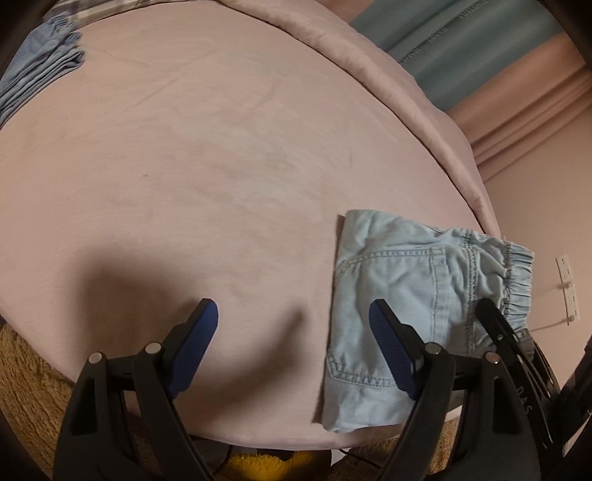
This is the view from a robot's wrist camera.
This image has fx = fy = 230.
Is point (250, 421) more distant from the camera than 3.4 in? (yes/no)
yes
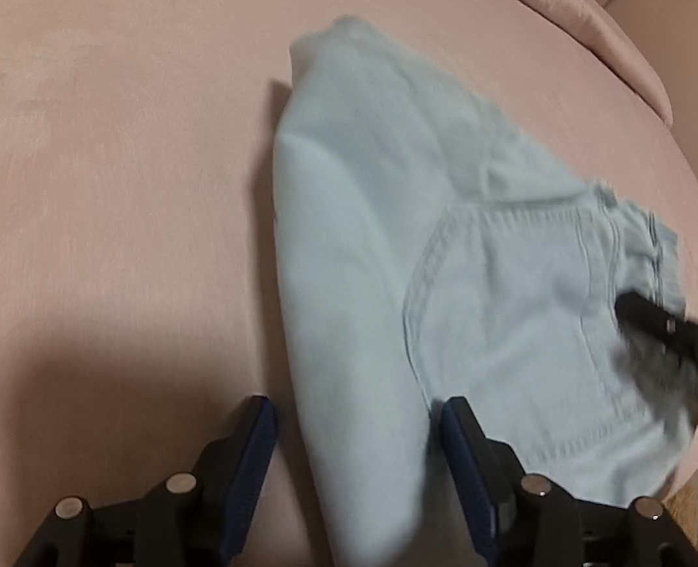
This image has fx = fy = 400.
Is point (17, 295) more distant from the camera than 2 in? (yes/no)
yes
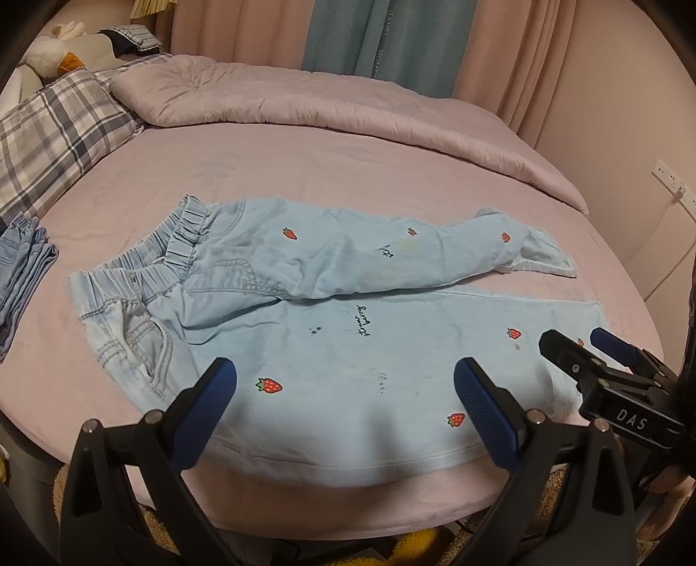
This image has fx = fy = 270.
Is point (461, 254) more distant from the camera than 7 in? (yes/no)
yes
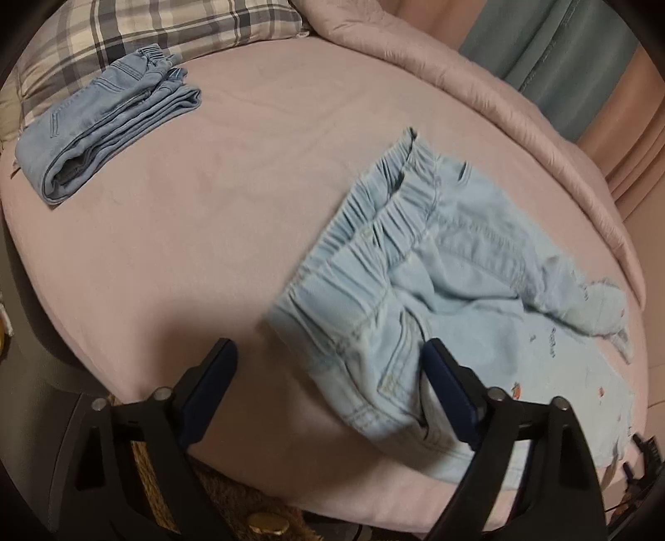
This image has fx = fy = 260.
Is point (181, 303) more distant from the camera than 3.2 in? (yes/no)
yes
